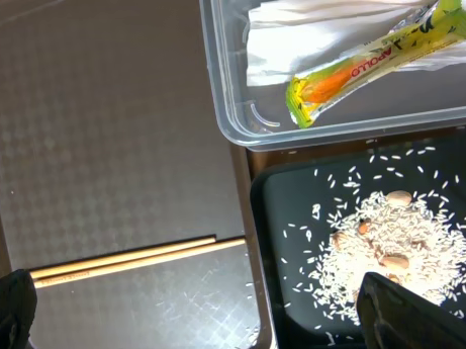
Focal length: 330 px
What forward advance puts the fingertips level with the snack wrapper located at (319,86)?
Still 19.4 centimeters.

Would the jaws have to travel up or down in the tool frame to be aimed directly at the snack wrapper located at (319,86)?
You'd move up.

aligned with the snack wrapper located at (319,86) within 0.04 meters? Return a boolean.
False

